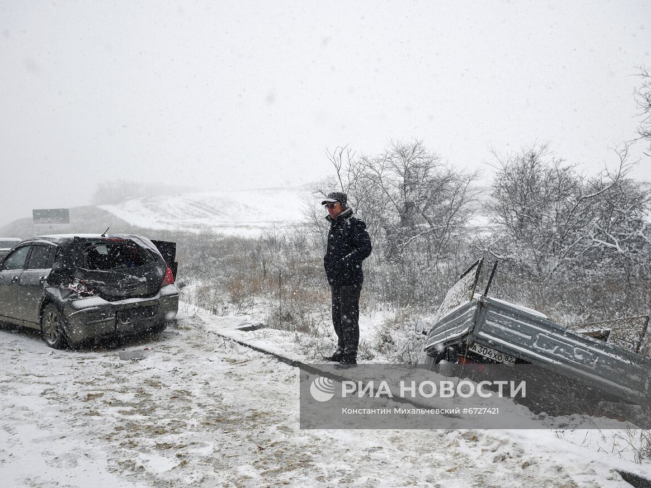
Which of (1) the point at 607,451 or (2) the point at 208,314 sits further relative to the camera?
(2) the point at 208,314

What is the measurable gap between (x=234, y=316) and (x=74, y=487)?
5660 mm

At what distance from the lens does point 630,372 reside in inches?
146

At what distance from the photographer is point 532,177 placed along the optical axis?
1398cm

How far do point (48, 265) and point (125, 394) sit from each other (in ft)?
9.81

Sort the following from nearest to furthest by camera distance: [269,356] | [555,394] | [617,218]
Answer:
[555,394] → [269,356] → [617,218]

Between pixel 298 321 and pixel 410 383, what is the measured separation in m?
3.59

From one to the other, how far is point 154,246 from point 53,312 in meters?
1.75

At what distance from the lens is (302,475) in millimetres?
2925

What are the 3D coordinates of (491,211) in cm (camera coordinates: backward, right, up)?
(-1479, 569, 112)

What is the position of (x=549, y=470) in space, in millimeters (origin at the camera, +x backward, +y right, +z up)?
(-2939, 1517, -1545)

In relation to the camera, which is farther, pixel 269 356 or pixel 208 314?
pixel 208 314

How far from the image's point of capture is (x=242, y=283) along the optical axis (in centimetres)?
1200

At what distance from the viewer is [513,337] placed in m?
3.98

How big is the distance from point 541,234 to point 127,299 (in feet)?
38.2

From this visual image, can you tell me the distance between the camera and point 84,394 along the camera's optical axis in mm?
4258

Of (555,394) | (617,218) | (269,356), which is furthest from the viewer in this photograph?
(617,218)

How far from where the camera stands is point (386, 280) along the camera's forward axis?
1194cm

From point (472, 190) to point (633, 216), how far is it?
5.96 m

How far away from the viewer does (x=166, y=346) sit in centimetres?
622

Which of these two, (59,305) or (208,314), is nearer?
(59,305)

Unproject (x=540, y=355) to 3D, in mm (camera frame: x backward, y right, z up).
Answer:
(-3878, 1924, -1001)

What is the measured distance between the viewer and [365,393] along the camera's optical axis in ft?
14.6
